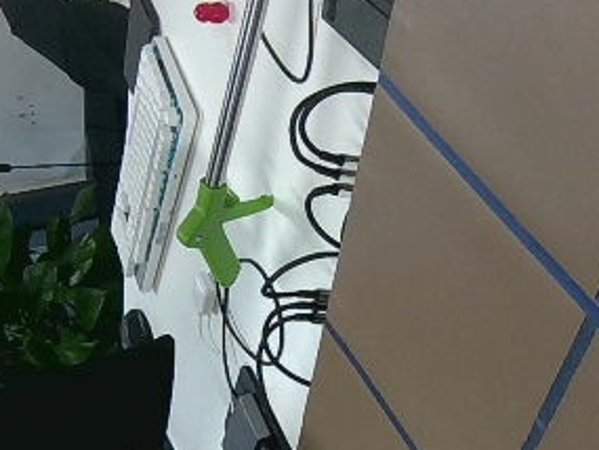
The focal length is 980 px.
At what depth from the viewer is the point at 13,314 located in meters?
2.944

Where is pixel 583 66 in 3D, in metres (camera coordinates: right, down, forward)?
(0.144, -0.081, 0.500)

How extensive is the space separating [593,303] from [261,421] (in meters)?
0.706

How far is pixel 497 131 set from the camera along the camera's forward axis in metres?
0.573

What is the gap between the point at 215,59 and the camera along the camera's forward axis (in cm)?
111.3

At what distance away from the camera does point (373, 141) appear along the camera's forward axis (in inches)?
27.61

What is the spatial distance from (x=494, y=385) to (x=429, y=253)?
3.95 inches

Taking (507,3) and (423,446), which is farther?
(423,446)

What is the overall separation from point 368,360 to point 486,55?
0.977 ft

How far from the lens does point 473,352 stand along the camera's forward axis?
638 mm

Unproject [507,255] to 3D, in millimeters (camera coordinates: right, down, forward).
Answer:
(125, 18, 585)

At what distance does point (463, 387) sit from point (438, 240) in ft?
0.339

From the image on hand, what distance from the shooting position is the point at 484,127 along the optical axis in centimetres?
58.3

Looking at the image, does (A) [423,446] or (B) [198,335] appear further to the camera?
(B) [198,335]

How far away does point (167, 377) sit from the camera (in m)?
1.041

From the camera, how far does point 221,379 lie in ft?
4.313

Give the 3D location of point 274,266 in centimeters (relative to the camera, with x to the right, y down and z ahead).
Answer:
(-2.8, 4.6, 109.5)

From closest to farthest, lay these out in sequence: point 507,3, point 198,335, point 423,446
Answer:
point 507,3 < point 423,446 < point 198,335

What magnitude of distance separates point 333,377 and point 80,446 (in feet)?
1.160

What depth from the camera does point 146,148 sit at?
1.301 meters

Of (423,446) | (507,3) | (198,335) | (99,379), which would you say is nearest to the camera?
(507,3)

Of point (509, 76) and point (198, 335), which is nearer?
point (509, 76)

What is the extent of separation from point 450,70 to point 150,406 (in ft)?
1.968
